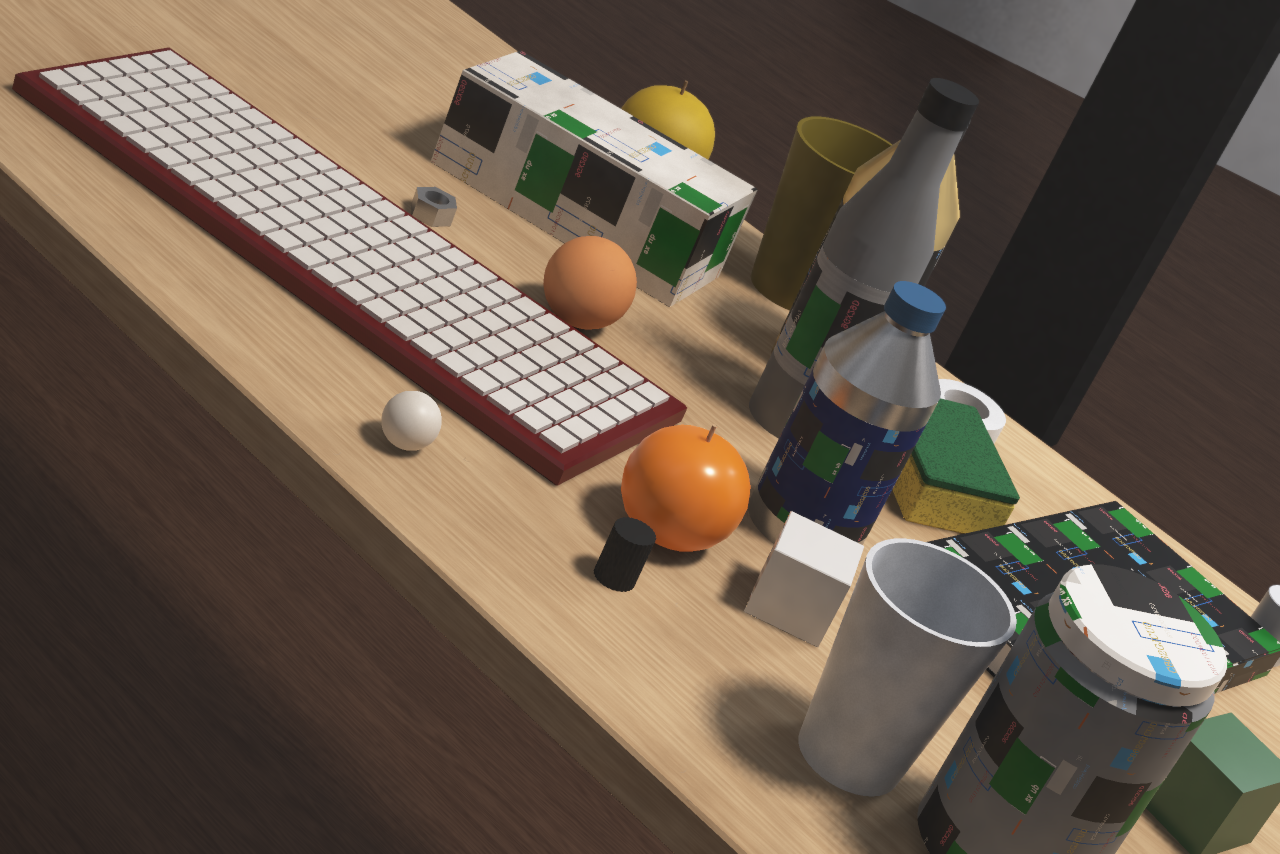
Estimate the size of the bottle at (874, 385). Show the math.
Physical size ≈ 14.1 cm
Edge pixels: (808, 518), (924, 287)
Size in the image = √((924 - 808)² + (518 - 287)²) = 258 px
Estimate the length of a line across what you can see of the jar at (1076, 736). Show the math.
Physical size ≈ 8.6 cm
Edge pixels: (989, 685), (1159, 786)
Size in the image = √((1159 - 989)² + (786 - 685)²) = 198 px
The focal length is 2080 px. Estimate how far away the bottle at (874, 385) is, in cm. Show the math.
Distance = focal length · physical size / size in the image = 2080 · 14.1 / 258 = 113.7 cm
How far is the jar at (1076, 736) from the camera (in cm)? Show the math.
Distance = focal length · physical size / size in the image = 2080 · 8.6 / 198 = 90.3 cm
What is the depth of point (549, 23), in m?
3.633
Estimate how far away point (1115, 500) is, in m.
1.347
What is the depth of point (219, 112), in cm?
129.9
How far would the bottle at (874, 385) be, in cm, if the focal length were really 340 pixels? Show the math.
Distance = focal length · physical size / size in the image = 340 · 14.1 / 258 = 18.6 cm
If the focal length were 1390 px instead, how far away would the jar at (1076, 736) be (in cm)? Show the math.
Distance = focal length · physical size / size in the image = 1390 · 8.6 / 198 = 60.4 cm
